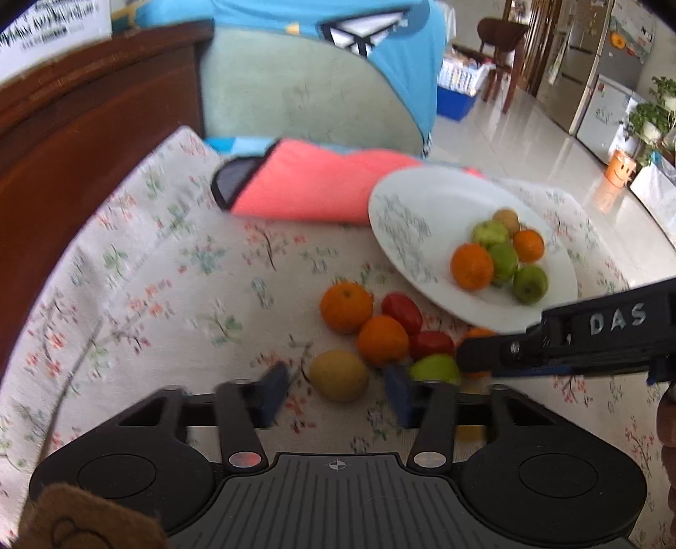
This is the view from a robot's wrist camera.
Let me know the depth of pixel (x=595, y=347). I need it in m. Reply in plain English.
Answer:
Looking through the camera, pixel (x=595, y=347) is about 0.075 metres away.
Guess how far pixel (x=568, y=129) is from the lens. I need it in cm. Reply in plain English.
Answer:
The distance from the camera to pixel (x=568, y=129) is 203.6 centimetres.
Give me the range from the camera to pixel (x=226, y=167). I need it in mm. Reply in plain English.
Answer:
Relative to the camera, pixel (x=226, y=167) sits at a depth of 304 millimetres.
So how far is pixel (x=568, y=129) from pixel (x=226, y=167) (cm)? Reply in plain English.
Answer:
The distance from pixel (x=568, y=129) to pixel (x=226, y=167) is 314.7 centimetres.
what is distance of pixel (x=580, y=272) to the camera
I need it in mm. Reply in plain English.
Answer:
From the lens, pixel (x=580, y=272) is about 266 millimetres away.
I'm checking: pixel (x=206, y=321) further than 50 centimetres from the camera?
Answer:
No.
